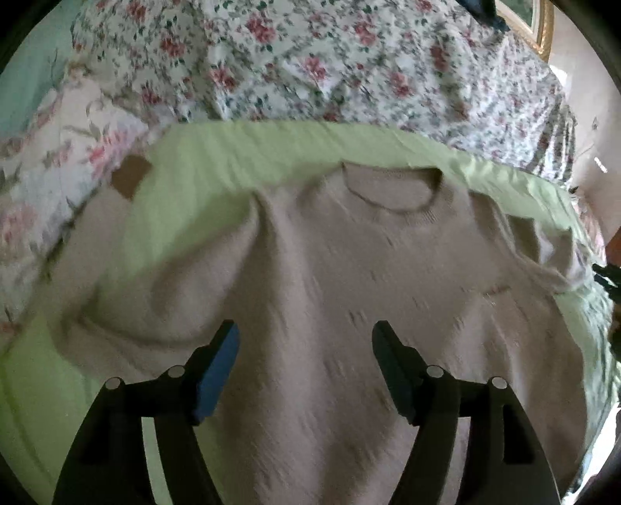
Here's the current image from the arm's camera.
The beige knit sweater at pixel [329, 272] is at a depth of 21 cm.
Seen from the camera, the brown cuff at pixel [130, 176] lies at a depth of 23 cm.
The depth of the floral bedspread at pixel [271, 58] is 25 cm.
